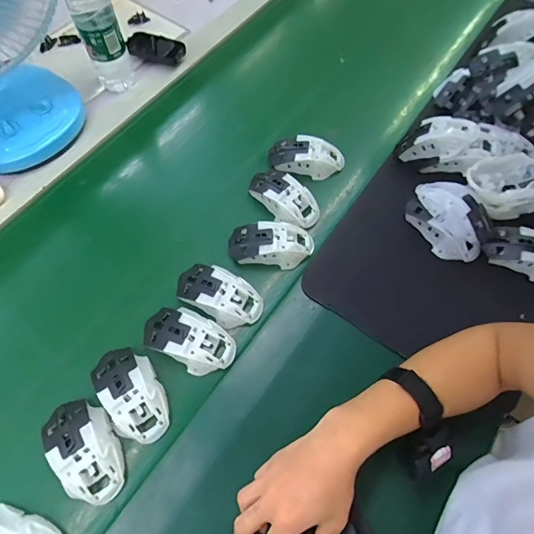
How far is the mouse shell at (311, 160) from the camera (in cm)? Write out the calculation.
Opposite edges: (272, 146), (344, 166)
Real size ≈ 11.8 cm
Size in the image = sqrt((344 - 272)^2 + (166 - 146)^2) = 75 px
Focal length ≈ 400 px
Distance from the camera = focal length * real size / size in the image = 400 * 11.8 / 75 = 62.9 cm
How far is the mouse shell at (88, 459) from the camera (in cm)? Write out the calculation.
Opposite edges: (61, 404), (109, 502)
Real size ≈ 12.0 cm
Size in the image = sqrt((109 - 61)^2 + (502 - 404)^2) = 109 px
Distance from the camera = focal length * real size / size in the image = 400 * 12.0 / 109 = 44.0 cm
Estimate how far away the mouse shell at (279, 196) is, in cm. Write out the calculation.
Opposite edges: (257, 173), (312, 227)
Real size ≈ 11.5 cm
Size in the image = sqrt((312 - 257)^2 + (227 - 173)^2) = 77 px
Distance from the camera = focal length * real size / size in the image = 400 * 11.5 / 77 = 59.7 cm
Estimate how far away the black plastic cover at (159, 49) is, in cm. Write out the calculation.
Opposite edges: (126, 43), (185, 55)
Real size ≈ 11.2 cm
Size in the image = sqrt((185 - 126)^2 + (55 - 43)^2) = 60 px
Distance from the camera = focal length * real size / size in the image = 400 * 11.2 / 60 = 74.7 cm
